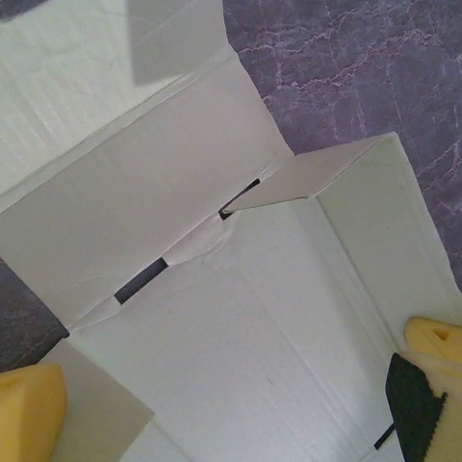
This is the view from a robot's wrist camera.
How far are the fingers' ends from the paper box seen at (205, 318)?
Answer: Distance is 47 millimeters.
